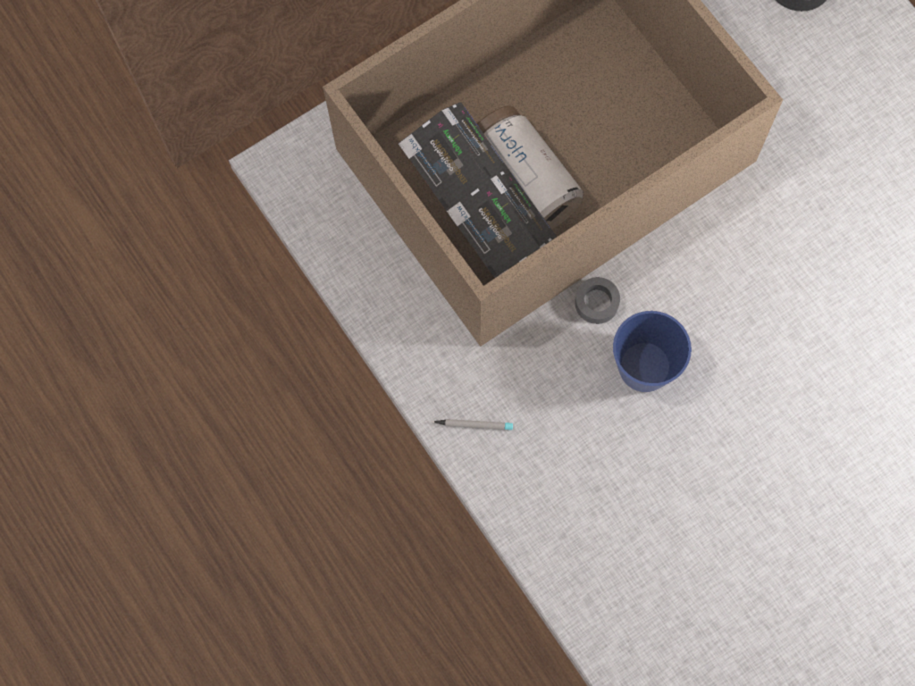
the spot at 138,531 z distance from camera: 245 cm
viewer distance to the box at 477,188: 170 cm
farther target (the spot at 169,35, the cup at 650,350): the spot at 169,35
